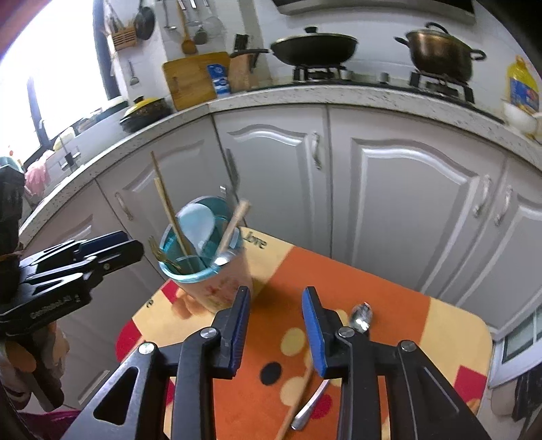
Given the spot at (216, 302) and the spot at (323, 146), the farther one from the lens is the spot at (323, 146).
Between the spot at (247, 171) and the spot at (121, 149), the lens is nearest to the spot at (121, 149).
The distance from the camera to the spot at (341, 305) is 28.8 cm.
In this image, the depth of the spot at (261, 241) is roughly 41.6 cm.
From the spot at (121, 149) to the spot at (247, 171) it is 46.4 cm.
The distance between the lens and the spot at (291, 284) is 33.2 cm.
